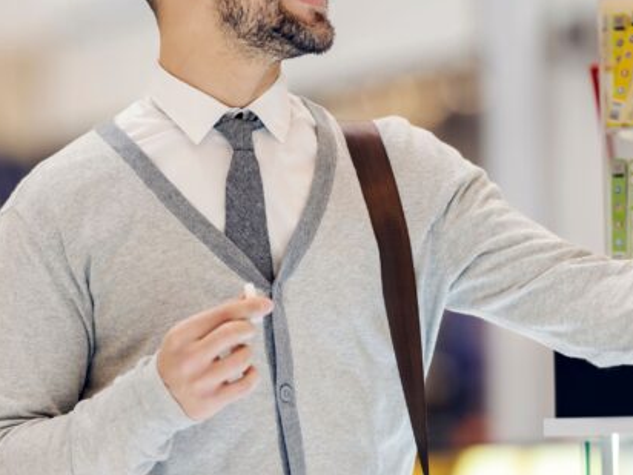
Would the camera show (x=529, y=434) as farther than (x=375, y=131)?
Yes

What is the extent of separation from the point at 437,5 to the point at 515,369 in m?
2.10

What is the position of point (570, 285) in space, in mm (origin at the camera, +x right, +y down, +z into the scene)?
(333, 62, 2613)

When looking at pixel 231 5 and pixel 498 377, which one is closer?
pixel 231 5

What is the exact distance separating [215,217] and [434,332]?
0.36 m

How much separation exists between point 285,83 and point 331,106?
30.9 feet

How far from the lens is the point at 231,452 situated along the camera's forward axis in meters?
2.44

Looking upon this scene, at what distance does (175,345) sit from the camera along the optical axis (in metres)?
2.16

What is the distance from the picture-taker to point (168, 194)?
2.52 metres

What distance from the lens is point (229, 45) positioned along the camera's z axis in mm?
2627

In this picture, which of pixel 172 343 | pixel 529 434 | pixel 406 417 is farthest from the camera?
pixel 529 434

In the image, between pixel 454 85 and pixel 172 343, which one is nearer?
pixel 172 343

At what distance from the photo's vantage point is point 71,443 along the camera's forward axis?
90.1 inches

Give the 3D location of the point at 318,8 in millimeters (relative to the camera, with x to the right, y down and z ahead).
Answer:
(3, -303, 2643)

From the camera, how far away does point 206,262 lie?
2.49m

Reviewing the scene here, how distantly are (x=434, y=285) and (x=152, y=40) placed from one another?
10740 millimetres

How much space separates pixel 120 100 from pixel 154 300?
1119 cm

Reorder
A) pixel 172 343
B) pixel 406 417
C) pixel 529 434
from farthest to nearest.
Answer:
pixel 529 434 → pixel 406 417 → pixel 172 343

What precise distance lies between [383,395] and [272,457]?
18 cm

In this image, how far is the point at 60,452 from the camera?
230 cm

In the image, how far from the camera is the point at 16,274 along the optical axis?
2449 millimetres

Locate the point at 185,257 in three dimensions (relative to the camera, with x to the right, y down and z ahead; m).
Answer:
(-0.16, 0.02, 2.48)

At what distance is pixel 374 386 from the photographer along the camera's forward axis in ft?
8.27
